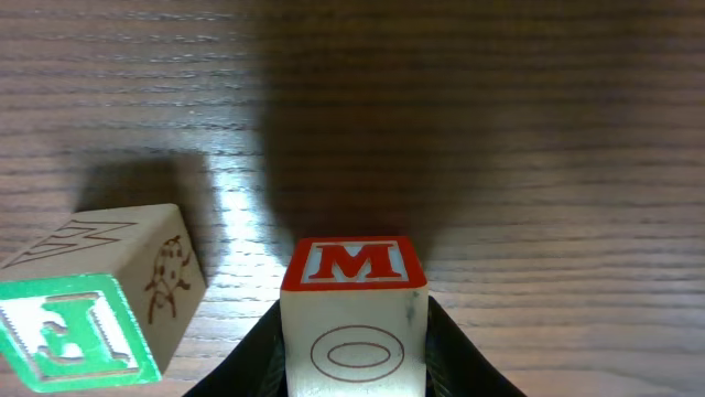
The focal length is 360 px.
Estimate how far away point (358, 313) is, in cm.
7.2
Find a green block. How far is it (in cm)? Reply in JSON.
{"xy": [74, 347], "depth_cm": 7.2}
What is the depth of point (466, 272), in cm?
10.4
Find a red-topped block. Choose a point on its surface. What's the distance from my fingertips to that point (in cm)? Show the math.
Where the fingertips would meet: at (348, 328), depth: about 9.5 cm
Red-topped block: at (354, 287), depth: about 7.2 cm
Ahead = object depth - fingertip depth = 7.2 - 9.5 = -2.3 cm
Right of the fingertips: about 0.1 cm
Down from the fingertips: about -1.7 cm
Straight-line distance = sqrt(ahead^2 + right^2 + down^2) = sqrt((-2.3)^2 + 0.1^2 + (-1.7)^2) = 2.9 cm
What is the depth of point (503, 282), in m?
0.105
